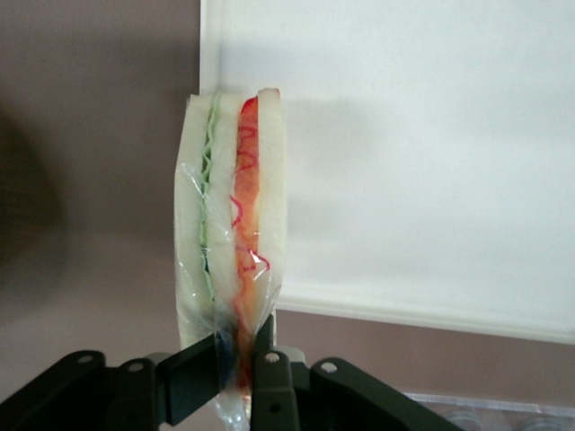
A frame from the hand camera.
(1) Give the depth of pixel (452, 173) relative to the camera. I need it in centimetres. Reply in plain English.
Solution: Close to 25.9 centimetres.
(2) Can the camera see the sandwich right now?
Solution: Yep.
